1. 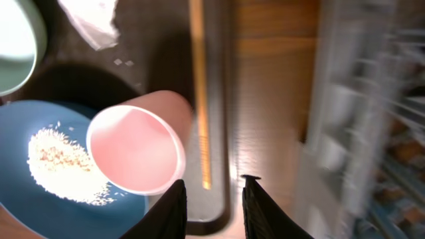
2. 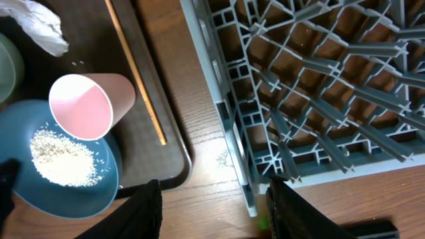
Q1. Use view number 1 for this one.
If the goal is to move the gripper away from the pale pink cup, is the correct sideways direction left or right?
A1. right

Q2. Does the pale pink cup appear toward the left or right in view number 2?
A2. left

